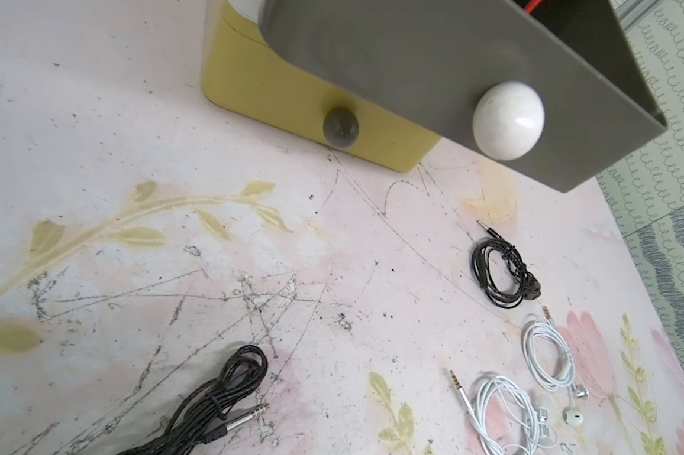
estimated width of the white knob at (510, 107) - 2.8 cm.
